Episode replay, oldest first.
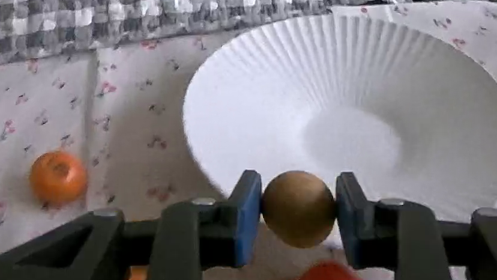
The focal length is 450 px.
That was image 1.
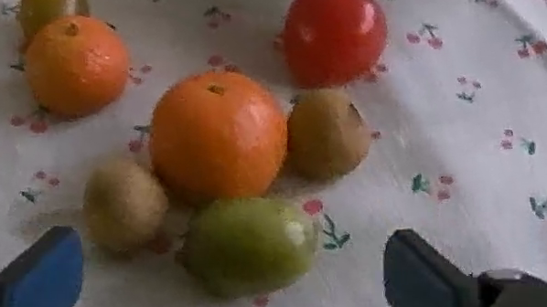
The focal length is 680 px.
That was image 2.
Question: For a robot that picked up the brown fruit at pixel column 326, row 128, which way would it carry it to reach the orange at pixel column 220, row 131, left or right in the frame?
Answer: left

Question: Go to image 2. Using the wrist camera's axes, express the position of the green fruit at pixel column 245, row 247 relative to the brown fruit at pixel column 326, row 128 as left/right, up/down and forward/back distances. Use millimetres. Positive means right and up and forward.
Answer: (-26, -29, -34)

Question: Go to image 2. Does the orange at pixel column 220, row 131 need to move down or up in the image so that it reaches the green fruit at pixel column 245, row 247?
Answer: down

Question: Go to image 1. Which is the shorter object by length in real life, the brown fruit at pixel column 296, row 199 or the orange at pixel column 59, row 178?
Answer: brown fruit

